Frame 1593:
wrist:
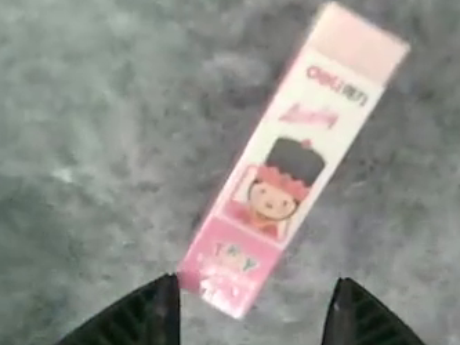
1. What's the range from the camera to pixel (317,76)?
~0.106m
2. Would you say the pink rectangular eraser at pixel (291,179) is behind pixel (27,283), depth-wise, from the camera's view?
no
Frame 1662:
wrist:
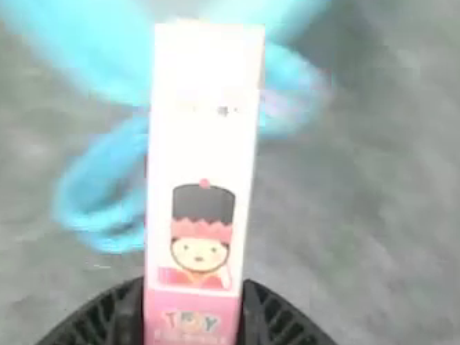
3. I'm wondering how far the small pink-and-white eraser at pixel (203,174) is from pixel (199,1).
~0.116m
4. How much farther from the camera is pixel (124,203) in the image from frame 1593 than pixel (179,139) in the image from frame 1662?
0.022m
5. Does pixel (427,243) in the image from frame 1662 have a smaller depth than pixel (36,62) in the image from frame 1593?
no
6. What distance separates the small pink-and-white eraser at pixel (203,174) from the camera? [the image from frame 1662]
~0.110m
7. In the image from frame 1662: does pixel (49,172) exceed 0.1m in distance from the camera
yes
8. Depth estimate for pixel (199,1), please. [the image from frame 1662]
~0.211m
